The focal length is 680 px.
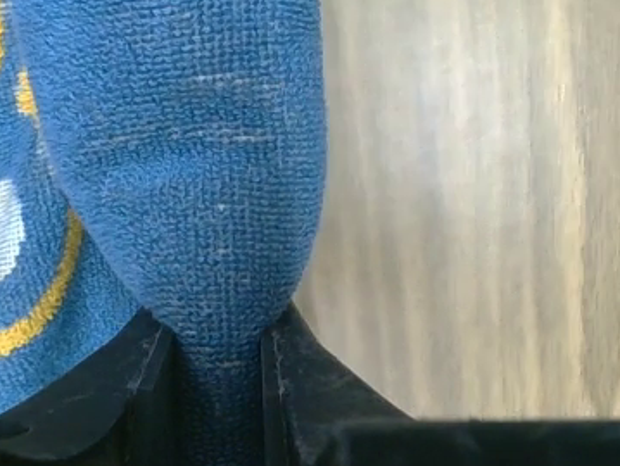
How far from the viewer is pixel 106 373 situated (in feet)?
0.305

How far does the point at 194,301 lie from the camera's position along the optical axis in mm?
115

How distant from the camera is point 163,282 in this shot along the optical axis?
4.53 inches

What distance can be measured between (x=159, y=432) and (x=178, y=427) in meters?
0.018

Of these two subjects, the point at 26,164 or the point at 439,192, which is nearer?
the point at 26,164

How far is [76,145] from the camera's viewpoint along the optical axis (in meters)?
0.116

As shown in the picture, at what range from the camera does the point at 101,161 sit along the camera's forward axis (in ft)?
0.377

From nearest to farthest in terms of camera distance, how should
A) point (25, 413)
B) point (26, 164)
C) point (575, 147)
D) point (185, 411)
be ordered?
point (25, 413)
point (185, 411)
point (26, 164)
point (575, 147)

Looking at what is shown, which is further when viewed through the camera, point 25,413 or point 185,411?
point 185,411

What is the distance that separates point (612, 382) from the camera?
0.187 meters

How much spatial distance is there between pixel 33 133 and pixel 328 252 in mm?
74

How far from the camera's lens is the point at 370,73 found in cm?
15.3

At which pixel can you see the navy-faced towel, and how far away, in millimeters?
(196,147), 112 millimeters

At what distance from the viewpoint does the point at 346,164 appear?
6.30 inches

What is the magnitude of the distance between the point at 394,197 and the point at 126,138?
7.3cm

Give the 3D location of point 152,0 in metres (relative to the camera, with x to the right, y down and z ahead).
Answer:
(-0.026, -0.038, 0.107)

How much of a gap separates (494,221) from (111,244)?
95 millimetres

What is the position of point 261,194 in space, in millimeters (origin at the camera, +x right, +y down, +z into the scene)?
(-8, -7, 116)
